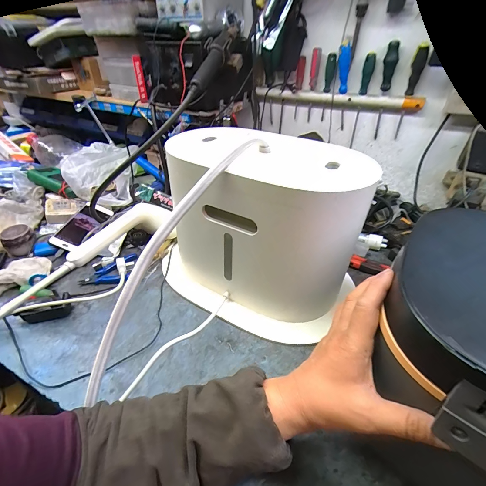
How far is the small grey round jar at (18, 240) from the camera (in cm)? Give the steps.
Edges: (0, 238), (36, 238)
Real size across the line of sight ~ 8.3 cm
Size in the image = 36 - 0 = 36 px
Focal length ~ 270 px
Distance from the camera = focal length * real size / size in the image = 270 * 8.3 / 36 = 62.2 cm
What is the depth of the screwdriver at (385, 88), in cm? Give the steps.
Edges: (399, 45), (374, 137)
Real size across the line of sight ~ 23.3 cm
Size in the image = sqrt((399 - 374)**2 + (137 - 45)**2) = 95 px
Distance from the camera = focal length * real size / size in the image = 270 * 23.3 / 95 = 66.2 cm
